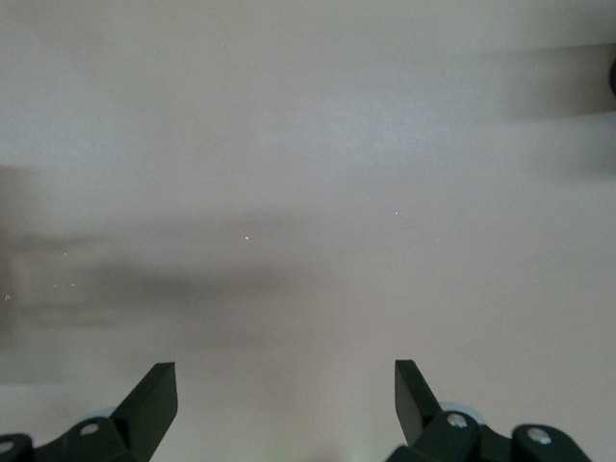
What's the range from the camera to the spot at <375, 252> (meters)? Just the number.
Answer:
0.609
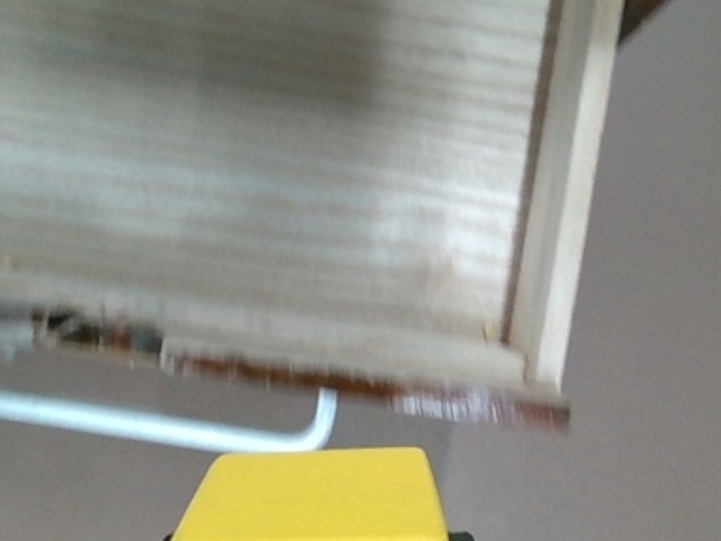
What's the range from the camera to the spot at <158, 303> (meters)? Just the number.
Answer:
0.288
